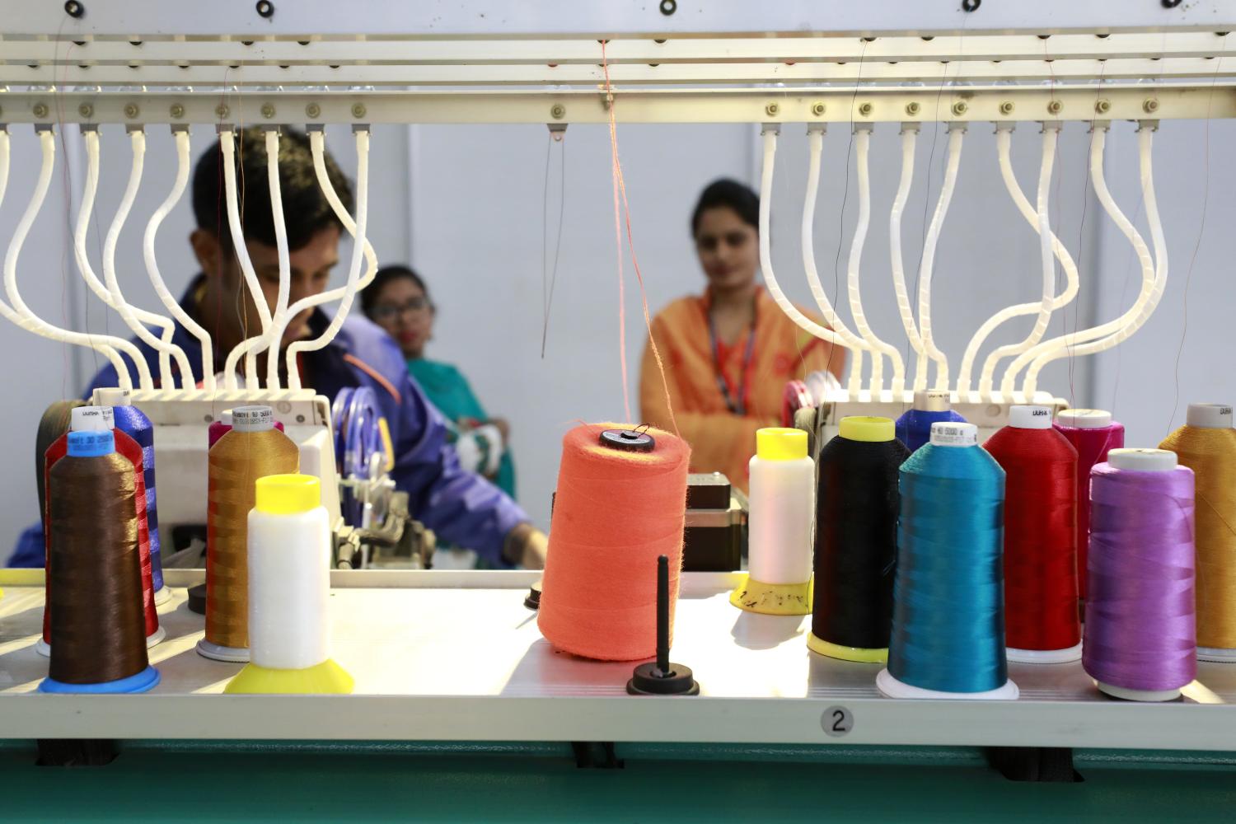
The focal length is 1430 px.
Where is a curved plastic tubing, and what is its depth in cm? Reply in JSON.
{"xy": [1026, 306], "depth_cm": 111.5}
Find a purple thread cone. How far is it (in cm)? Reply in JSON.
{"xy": [1141, 579], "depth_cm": 84.0}
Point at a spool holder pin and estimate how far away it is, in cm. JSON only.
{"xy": [662, 666], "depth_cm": 87.2}
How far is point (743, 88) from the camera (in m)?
1.061
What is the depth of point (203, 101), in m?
1.078
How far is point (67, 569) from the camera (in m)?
0.845
